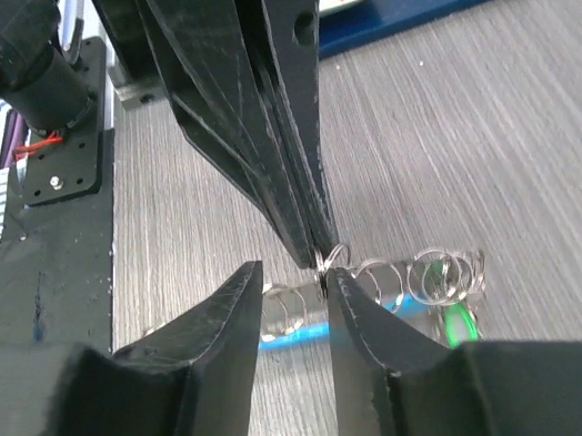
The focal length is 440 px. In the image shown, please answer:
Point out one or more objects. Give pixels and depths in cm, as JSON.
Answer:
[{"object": "green-tagged key", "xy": [453, 322], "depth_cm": 26.9}]

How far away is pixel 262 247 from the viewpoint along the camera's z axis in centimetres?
32.3

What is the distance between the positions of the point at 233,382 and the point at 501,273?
0.24 meters

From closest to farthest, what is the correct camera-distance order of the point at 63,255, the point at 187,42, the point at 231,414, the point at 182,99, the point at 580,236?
the point at 231,414
the point at 187,42
the point at 182,99
the point at 580,236
the point at 63,255

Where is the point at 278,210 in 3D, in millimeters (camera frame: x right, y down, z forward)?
(-4, -3, 146)

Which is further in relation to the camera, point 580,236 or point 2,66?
point 2,66

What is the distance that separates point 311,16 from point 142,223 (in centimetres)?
27.0

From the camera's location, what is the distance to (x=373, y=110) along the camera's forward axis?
36.1 centimetres

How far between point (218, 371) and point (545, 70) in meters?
0.38

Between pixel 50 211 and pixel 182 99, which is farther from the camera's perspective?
pixel 50 211

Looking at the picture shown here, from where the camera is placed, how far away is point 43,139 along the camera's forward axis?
1.339ft

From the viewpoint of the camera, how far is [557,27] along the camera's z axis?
364 millimetres

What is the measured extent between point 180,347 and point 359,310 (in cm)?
4.2

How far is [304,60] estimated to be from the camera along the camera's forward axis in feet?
0.42

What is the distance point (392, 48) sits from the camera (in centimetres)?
38.9

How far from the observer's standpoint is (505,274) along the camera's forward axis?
280 mm

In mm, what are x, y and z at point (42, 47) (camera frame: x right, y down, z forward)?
(-194, -134, 344)

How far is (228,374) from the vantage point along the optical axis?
8.1cm
